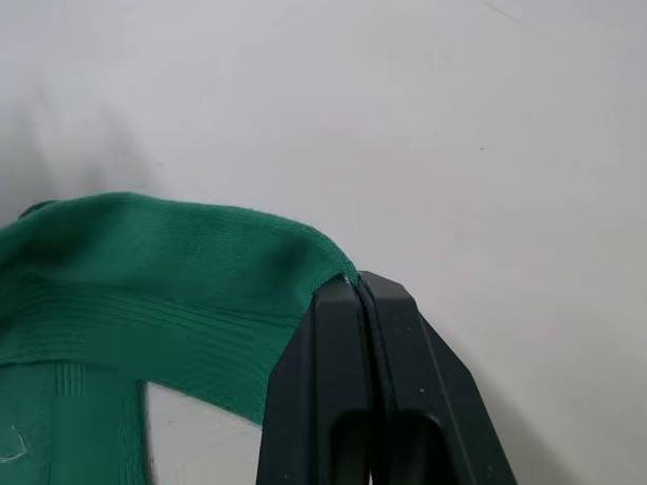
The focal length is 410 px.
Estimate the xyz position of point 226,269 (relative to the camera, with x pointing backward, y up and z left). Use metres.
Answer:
(-0.123, -0.008, 0.029)

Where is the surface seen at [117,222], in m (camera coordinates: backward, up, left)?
(-0.136, 0.007, 0.069)

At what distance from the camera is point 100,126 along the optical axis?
260 mm

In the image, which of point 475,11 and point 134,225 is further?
point 475,11

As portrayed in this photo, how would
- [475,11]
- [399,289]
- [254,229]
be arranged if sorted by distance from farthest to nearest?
[475,11]
[254,229]
[399,289]

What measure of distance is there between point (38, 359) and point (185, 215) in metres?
0.090

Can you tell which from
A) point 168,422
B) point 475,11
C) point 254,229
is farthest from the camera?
point 475,11

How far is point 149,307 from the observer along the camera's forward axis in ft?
0.471

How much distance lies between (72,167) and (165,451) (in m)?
0.187

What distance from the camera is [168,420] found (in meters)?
0.142

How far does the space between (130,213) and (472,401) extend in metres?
0.117

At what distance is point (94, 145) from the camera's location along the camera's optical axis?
253 millimetres

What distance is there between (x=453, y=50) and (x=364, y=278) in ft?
0.643

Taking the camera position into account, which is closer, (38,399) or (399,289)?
(399,289)

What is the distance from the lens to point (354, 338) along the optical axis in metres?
0.067

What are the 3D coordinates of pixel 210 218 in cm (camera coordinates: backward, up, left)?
(-11.9, 0.7, 3.3)

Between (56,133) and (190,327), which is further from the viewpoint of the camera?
(56,133)

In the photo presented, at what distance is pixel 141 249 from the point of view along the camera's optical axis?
13.5cm

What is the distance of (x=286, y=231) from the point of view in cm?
10.6

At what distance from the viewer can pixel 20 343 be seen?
15.5cm

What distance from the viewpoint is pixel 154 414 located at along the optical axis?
5.60 inches

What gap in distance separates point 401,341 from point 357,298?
14mm

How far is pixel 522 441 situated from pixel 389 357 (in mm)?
98
